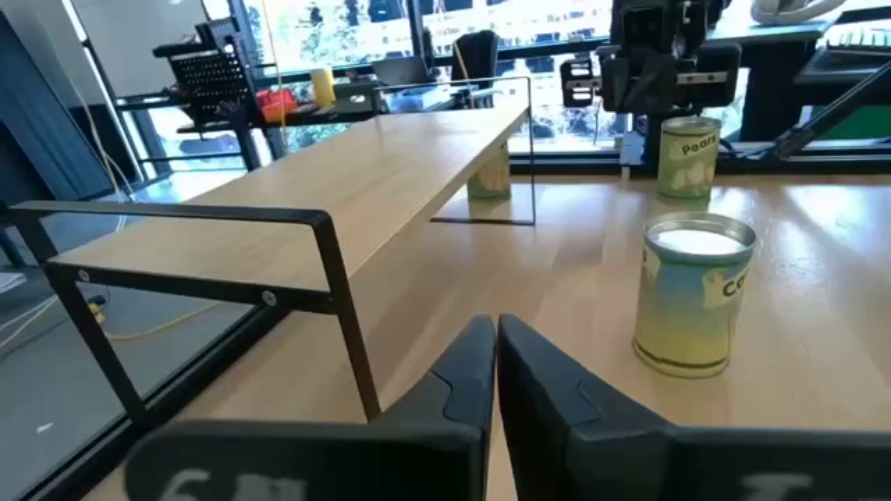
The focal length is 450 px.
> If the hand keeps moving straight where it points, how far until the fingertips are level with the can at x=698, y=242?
186mm
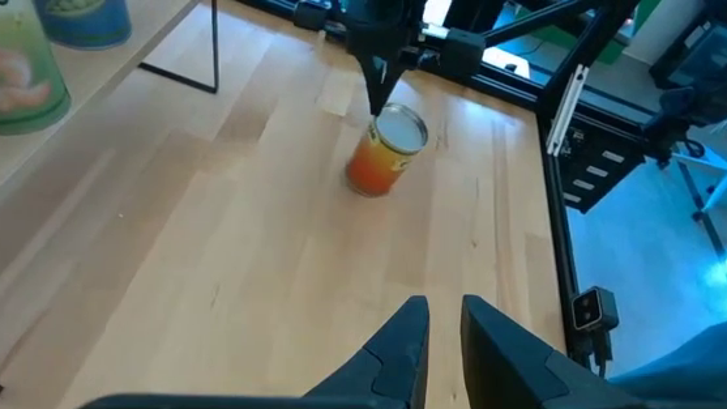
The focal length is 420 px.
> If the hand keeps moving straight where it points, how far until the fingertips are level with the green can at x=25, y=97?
181mm
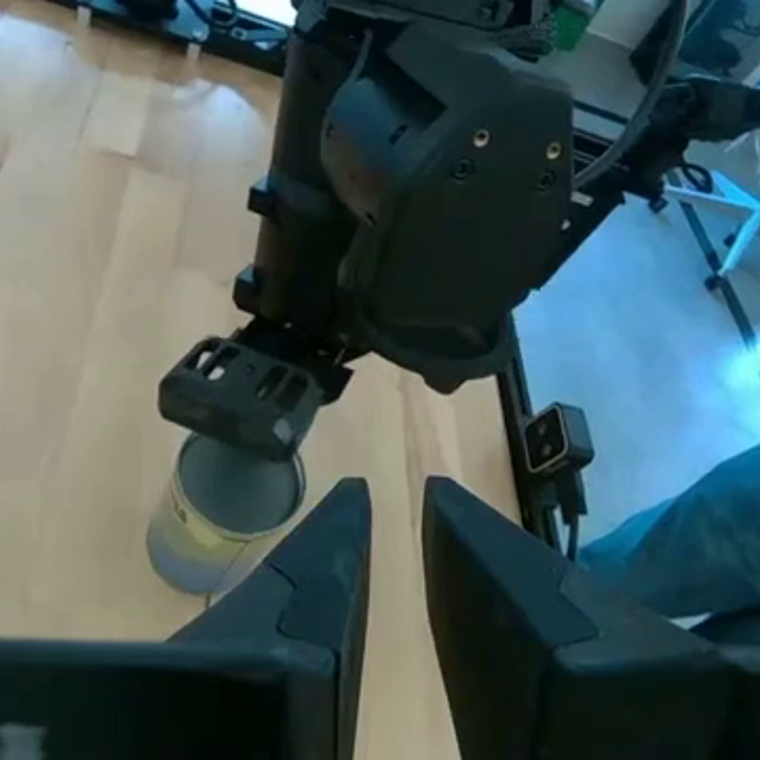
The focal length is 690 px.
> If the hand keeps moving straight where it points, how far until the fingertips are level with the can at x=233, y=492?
210mm
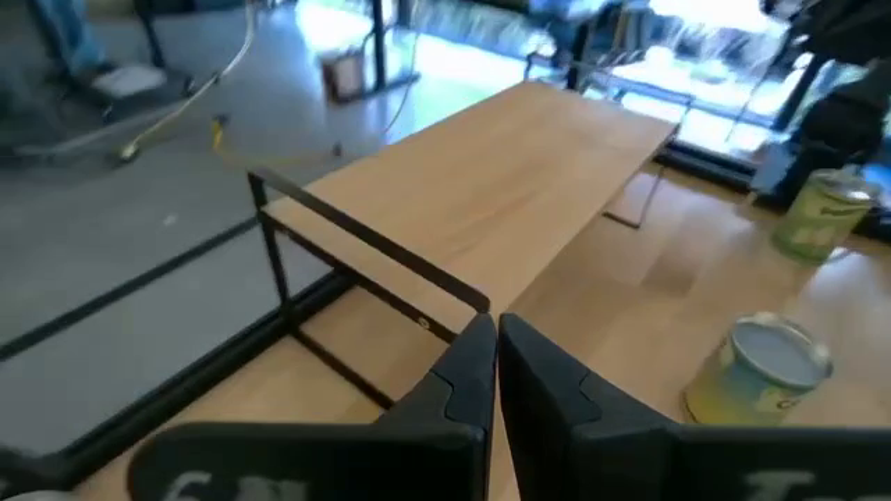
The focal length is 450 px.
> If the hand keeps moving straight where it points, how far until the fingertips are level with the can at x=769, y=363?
175mm
